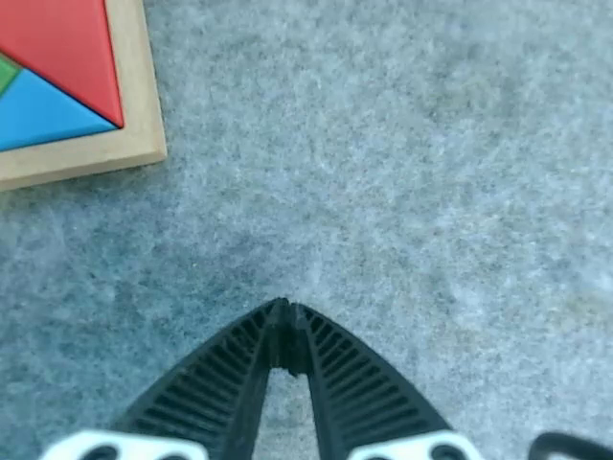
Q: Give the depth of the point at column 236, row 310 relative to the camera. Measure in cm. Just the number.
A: 14
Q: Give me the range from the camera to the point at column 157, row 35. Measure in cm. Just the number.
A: 15
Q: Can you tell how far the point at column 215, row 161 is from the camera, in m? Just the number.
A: 0.14
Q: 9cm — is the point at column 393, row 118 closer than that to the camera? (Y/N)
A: N
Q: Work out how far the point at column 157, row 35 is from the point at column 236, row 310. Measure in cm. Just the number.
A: 10
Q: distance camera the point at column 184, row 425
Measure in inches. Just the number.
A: 3
